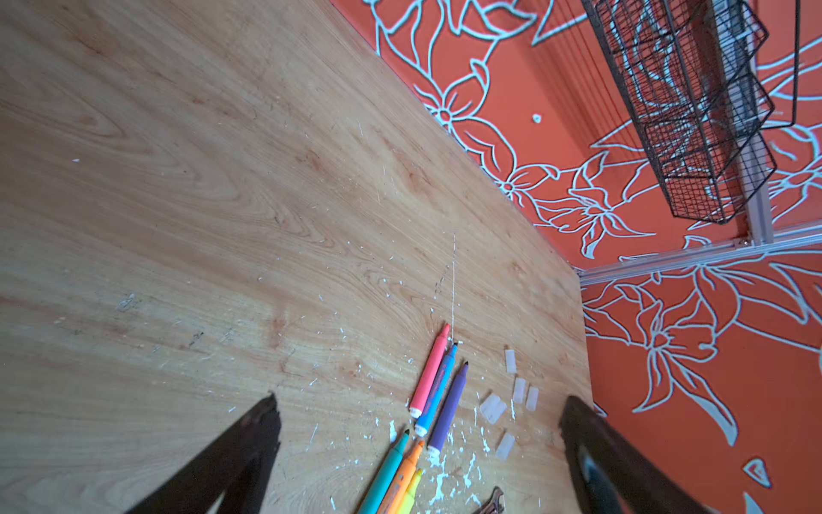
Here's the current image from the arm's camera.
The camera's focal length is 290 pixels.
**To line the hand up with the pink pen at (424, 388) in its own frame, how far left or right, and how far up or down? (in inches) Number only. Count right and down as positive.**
(+0.4, +8.4)

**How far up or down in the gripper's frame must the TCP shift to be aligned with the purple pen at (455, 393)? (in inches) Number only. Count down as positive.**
+9.9

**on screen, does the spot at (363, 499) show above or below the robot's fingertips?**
below

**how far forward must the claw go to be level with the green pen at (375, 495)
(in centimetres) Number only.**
8.7

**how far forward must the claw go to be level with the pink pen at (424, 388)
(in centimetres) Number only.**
18.1

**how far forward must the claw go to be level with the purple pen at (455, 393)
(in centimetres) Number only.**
20.3

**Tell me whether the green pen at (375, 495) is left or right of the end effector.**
left

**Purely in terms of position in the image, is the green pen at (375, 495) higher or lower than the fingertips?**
lower

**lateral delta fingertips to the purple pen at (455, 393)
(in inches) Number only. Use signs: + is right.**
+2.1

